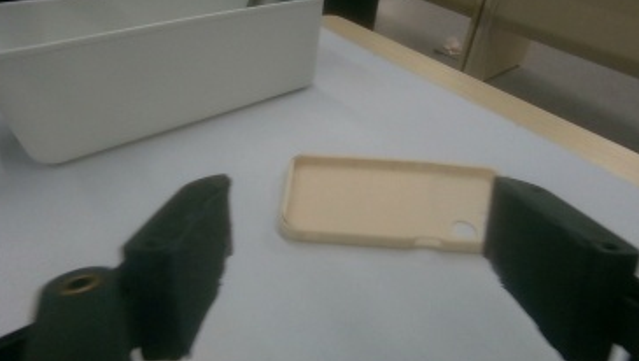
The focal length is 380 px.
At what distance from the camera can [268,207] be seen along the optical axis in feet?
0.897

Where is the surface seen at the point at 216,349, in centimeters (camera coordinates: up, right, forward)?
(-8.7, -5.3, 19.7)

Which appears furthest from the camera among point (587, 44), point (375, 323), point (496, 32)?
point (496, 32)

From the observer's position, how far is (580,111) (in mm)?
1754

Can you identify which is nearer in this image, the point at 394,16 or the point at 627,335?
the point at 627,335

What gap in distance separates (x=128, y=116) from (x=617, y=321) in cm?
31.7

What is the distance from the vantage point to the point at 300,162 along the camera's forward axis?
306 millimetres

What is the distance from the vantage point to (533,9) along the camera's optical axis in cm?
144.4

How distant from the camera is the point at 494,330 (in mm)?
210

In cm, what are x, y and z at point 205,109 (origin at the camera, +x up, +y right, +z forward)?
(6.3, -10.1, 33.7)

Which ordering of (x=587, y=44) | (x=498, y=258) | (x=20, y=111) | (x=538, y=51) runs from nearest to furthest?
1. (x=498, y=258)
2. (x=20, y=111)
3. (x=587, y=44)
4. (x=538, y=51)

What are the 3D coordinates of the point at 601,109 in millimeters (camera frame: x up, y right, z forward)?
(338, 1343, 1781)

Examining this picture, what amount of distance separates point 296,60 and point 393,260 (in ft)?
0.716

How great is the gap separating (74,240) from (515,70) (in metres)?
2.299

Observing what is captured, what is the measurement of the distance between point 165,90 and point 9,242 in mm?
147

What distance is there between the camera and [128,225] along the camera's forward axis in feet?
0.835

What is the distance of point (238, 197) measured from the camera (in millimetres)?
280

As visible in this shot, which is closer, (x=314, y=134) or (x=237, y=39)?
(x=237, y=39)

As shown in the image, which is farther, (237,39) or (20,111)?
(237,39)

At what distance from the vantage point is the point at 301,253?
9.65 inches

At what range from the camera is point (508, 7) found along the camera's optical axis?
1505mm

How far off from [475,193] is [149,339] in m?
0.271

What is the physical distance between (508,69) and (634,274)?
7.566ft
